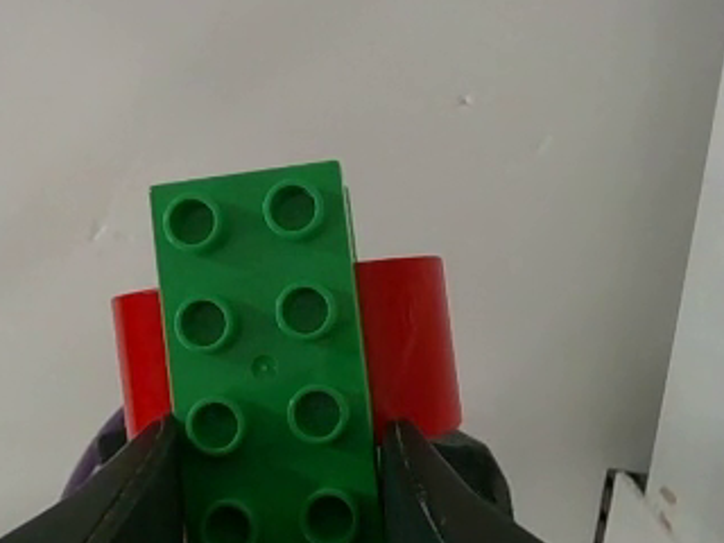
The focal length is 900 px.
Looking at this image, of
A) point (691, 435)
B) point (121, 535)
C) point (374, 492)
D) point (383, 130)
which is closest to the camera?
point (121, 535)

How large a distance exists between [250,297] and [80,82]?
0.597 metres

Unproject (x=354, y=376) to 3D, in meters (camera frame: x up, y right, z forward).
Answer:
(-0.016, -0.001, 0.136)

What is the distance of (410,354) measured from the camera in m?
0.149

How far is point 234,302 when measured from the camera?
0.450 ft

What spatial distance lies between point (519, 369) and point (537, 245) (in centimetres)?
10.0

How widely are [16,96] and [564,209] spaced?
430 millimetres

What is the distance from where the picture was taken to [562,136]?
0.693 metres

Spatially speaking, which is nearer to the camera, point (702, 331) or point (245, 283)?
point (245, 283)

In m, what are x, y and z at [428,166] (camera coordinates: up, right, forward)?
(0.080, 0.050, 0.694)

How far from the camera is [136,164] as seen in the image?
68.9 centimetres

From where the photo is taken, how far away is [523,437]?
725mm

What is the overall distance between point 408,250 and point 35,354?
1.017 ft

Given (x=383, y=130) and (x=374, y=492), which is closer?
(x=374, y=492)

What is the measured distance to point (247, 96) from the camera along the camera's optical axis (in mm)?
685

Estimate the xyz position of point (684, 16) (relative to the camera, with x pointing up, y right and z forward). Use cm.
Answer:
(18.8, 23.8, 68.1)

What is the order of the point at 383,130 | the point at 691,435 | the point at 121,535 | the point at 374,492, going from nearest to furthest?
1. the point at 121,535
2. the point at 374,492
3. the point at 691,435
4. the point at 383,130

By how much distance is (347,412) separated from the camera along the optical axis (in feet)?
0.435

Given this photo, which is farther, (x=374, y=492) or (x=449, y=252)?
(x=449, y=252)

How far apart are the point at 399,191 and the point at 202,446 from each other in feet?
1.879

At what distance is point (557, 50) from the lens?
684 mm

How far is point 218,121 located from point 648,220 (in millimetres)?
339

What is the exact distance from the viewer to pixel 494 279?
70.7 cm
